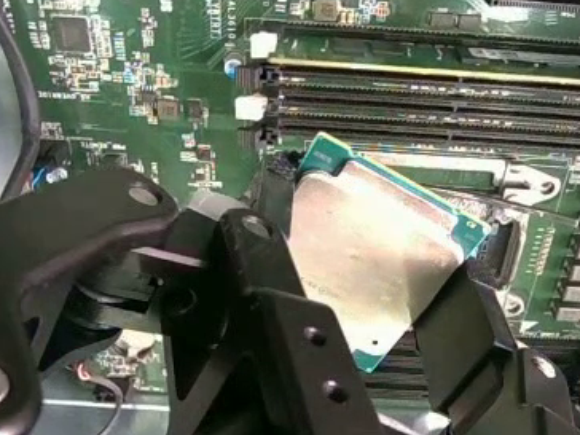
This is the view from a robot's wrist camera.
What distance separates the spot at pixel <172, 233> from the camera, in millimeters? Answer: roughly 117 mm
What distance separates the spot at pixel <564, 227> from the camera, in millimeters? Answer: roughly 238 mm
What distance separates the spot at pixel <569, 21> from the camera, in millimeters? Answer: roughly 202 mm
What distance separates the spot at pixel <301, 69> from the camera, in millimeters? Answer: roughly 208 mm
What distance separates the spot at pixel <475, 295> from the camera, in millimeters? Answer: roughly 136 mm
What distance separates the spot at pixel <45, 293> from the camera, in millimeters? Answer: roughly 88 mm
